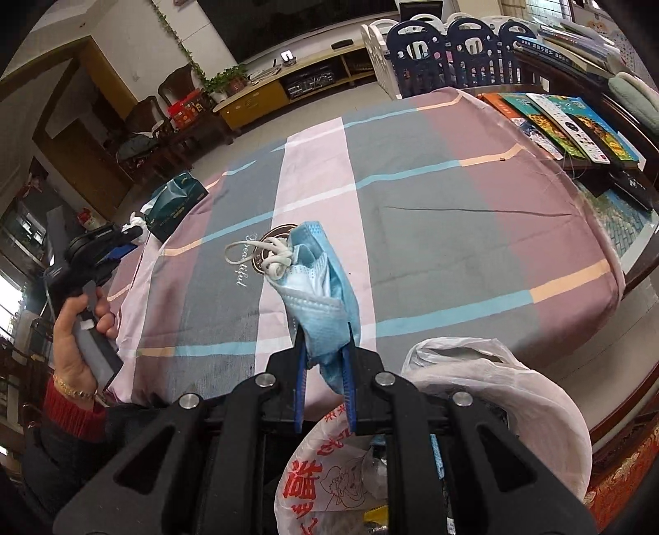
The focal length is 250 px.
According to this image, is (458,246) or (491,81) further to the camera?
(491,81)

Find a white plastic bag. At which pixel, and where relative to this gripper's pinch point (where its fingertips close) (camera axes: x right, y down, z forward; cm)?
[494, 395], offset (13.6, 6.9, 2.4)

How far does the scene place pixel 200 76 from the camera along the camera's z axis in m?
1.85

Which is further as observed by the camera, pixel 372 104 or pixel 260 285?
pixel 372 104

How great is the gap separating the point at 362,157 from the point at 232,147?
84.25 inches

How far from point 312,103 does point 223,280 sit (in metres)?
2.21

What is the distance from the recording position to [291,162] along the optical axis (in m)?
0.45

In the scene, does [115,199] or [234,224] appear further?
[115,199]

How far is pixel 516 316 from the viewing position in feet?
0.58

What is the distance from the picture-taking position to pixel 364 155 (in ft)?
1.24

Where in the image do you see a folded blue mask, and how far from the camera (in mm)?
(319, 288), 116 mm

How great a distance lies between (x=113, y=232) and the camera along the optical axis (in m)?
0.24

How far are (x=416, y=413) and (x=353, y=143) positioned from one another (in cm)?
44.2

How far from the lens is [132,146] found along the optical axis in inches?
75.47

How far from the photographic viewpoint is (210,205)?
1.566ft

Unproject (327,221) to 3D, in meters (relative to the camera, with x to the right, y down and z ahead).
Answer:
(0.002, -0.059, 0.326)

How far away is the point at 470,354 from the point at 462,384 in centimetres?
2.6

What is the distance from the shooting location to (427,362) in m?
0.19

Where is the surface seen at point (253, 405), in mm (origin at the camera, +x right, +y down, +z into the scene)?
(-22, 42, 66)
